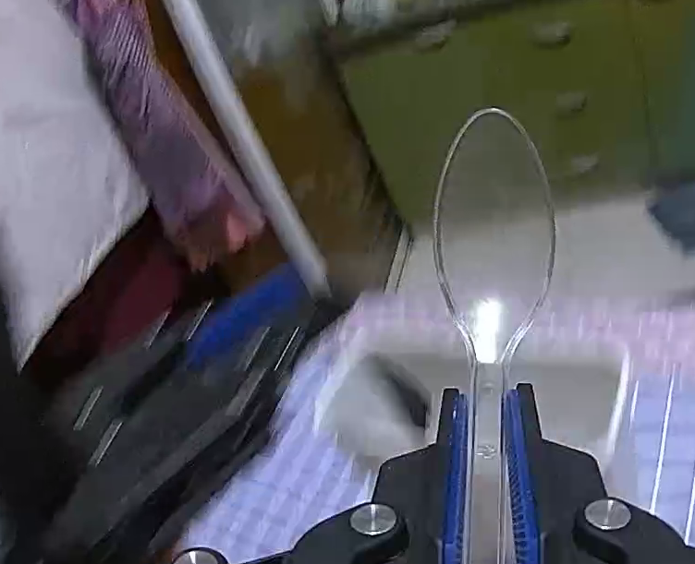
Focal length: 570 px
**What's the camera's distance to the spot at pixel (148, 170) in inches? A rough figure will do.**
51 inches

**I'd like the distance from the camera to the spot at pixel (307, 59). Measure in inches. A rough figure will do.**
62 inches

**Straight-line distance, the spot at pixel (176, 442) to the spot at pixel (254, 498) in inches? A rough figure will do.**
14 inches

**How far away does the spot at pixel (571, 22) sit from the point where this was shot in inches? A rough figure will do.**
55 inches

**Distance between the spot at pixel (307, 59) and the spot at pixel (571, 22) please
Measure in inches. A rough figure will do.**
30 inches

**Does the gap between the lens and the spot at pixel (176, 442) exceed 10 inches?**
no

